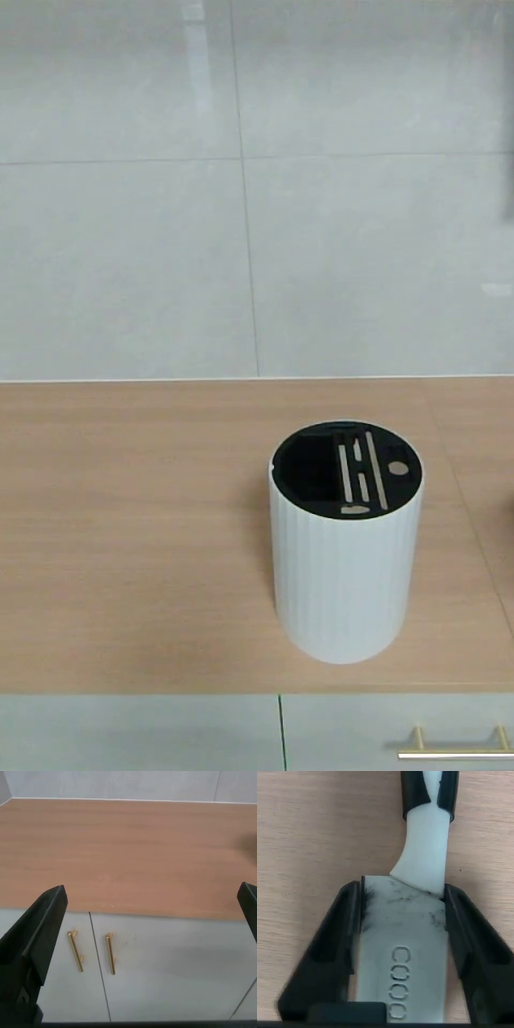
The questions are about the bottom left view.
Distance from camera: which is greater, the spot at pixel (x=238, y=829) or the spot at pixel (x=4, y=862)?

the spot at pixel (x=238, y=829)

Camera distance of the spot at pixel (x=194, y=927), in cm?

44.1 centimeters

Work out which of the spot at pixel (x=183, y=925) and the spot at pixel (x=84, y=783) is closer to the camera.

the spot at pixel (x=183, y=925)

